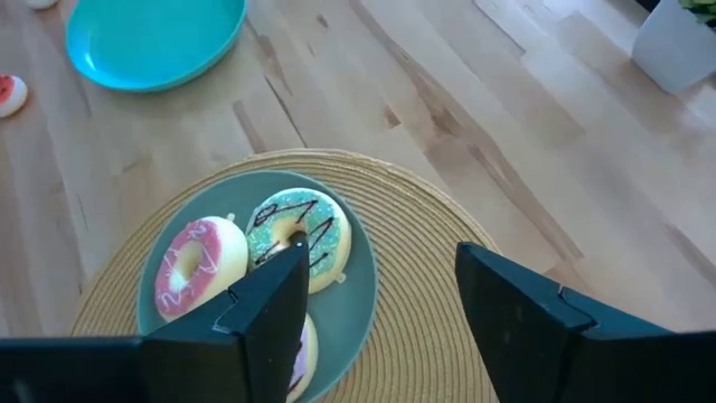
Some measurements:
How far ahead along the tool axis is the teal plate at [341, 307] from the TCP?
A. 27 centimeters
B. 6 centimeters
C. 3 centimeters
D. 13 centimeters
D
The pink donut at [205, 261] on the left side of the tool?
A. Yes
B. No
A
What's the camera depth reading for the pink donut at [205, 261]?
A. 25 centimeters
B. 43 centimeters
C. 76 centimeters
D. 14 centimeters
A
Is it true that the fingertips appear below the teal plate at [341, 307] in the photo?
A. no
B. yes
A
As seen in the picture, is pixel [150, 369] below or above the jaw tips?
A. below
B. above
A
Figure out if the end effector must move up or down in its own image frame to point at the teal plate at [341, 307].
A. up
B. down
B
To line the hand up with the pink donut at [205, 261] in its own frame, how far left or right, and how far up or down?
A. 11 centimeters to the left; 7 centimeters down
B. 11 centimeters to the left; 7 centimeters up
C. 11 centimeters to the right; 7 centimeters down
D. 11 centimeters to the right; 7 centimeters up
A
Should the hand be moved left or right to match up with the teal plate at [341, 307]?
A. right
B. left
B
